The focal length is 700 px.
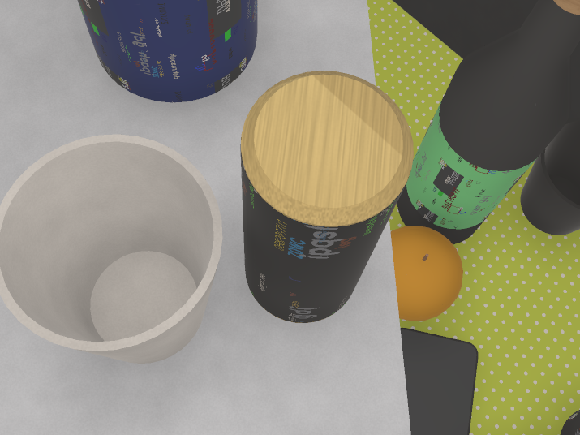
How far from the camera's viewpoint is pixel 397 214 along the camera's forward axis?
2.018 feet

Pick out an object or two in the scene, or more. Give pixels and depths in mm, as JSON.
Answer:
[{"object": "cup", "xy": [109, 247], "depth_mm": 317}, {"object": "can", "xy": [318, 189], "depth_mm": 205}, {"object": "bottle", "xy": [502, 109], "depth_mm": 419}]

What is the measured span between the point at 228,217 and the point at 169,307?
0.053m

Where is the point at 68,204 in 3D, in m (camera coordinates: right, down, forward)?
(-0.086, -0.005, 0.275)

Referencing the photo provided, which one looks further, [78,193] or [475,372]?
[475,372]

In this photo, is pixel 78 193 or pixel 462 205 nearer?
pixel 78 193

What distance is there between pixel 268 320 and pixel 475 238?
33.3cm

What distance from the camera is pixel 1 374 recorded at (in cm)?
31.2

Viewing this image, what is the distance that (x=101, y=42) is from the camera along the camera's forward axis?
0.331 m

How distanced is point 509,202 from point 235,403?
0.393 meters

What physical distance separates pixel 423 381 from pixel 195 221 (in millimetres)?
338

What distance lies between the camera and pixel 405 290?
1.728 ft

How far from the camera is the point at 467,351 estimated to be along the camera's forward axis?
0.566 metres

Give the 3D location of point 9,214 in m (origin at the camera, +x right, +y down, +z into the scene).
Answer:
(-0.097, -0.001, 0.244)

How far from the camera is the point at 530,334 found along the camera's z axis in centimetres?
58.2

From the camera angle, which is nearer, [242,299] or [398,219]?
[242,299]

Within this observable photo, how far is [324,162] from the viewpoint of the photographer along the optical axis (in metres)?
0.208

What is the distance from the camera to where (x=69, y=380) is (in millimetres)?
312
